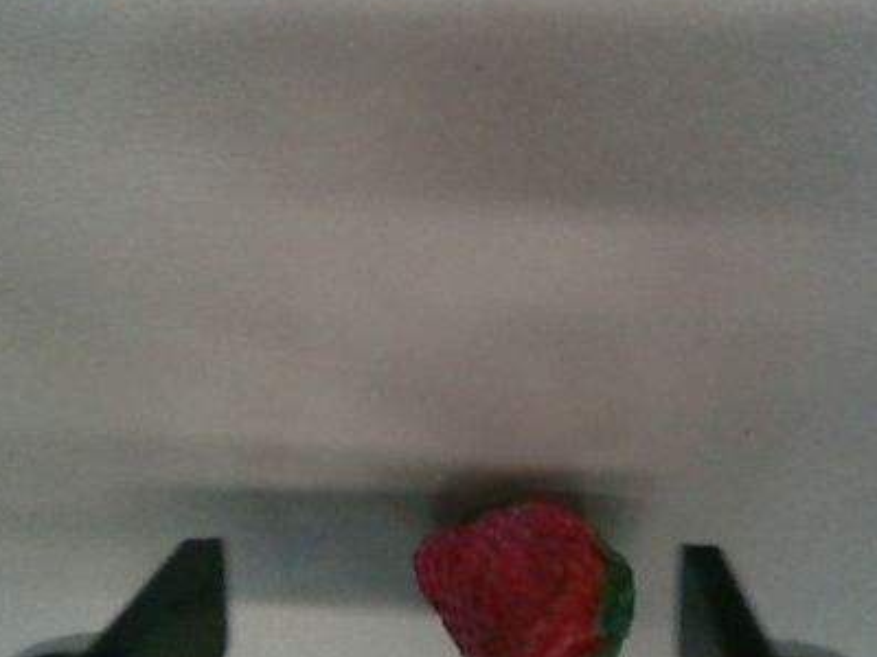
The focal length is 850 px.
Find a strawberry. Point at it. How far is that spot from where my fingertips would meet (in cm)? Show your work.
Where the fingertips would meet: pixel (460, 568), depth ≈ 16.4 cm
Strawberry: pixel (527, 590), depth ≈ 14.2 cm
Ahead = object depth − fingertip depth = 14.2 − 16.4 = -2.2 cm
Right of the fingertips ≈ 1.3 cm
Down from the fingertips ≈ -0.4 cm
Straight-line distance = √(ahead² + right² + down²) = √((-2.2)² + 1.3² + (-0.4)²) = 2.6 cm
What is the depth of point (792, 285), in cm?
14.6
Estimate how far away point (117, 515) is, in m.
0.160
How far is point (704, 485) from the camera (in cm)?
16.1
